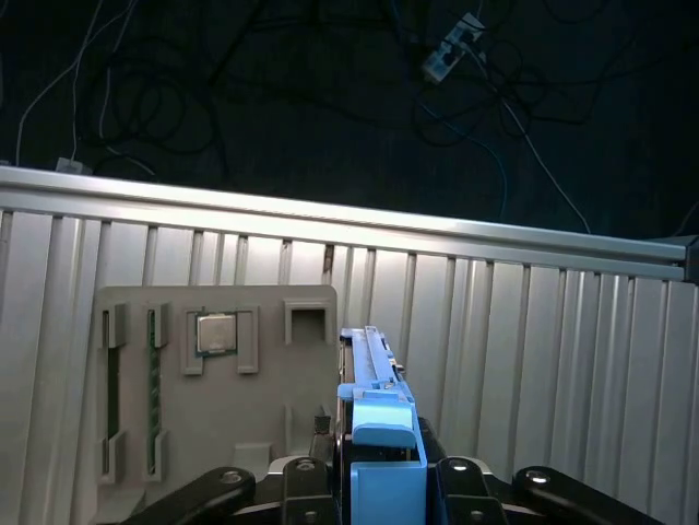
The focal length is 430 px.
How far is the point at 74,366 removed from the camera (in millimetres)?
375

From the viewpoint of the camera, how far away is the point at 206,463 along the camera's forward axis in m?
0.380

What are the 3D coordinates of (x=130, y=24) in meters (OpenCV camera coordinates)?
(-0.610, -0.677, 1.188)

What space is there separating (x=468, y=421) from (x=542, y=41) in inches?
52.68

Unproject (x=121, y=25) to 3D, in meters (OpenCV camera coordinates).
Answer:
(-0.633, -0.673, 1.186)

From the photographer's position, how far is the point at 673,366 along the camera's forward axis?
457 mm

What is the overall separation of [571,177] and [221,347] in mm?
1320

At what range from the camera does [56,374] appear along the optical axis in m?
0.372

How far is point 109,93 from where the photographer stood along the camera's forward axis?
1.181 metres

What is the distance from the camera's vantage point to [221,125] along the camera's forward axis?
1215 millimetres

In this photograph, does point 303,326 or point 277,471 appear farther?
point 303,326

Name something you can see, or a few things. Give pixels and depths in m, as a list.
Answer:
- narrow green memory strip (153, 404): 0.358 m
- grey parts tray (274, 317): 0.391 m
- slatted metal table (512, 329): 0.432 m
- square processor chip (215, 334): 0.375 m

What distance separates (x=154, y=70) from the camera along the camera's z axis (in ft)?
3.920

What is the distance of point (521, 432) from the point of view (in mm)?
431

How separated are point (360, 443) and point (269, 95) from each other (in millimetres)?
1262

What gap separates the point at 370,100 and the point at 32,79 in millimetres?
929

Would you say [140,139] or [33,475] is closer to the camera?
[33,475]

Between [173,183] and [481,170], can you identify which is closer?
[173,183]
